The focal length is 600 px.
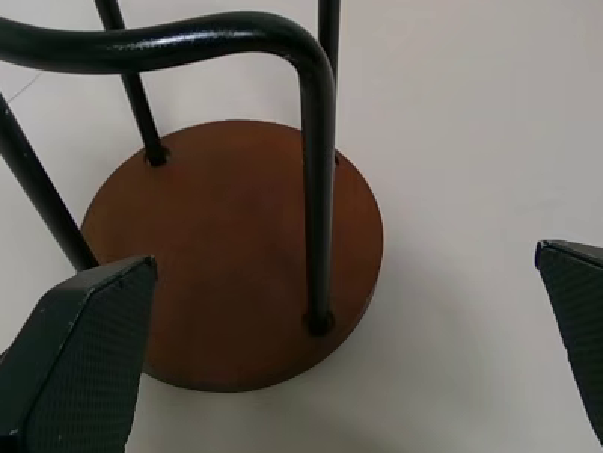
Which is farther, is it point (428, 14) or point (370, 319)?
point (428, 14)

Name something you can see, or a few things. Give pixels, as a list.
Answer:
- holder (229, 252)

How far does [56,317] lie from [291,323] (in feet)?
0.385

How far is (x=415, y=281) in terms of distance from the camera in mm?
202

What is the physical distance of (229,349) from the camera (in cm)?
18.2

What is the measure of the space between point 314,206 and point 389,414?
0.080 metres

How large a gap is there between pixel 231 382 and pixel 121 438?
95 millimetres

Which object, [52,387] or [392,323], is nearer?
[52,387]

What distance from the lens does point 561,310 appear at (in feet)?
0.329

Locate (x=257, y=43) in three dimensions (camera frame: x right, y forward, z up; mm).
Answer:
(-6, 85, 27)

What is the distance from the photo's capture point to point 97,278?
0.287ft

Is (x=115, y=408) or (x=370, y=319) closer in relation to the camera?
(x=115, y=408)

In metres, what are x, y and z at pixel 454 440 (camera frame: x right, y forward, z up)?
(0.043, 0.172, -0.060)

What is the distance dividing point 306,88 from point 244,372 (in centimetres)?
10.4

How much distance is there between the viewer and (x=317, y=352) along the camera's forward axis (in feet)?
0.599

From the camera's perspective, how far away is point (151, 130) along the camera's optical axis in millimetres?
211

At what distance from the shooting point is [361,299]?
7.51 inches

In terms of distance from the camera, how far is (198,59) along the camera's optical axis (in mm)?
84
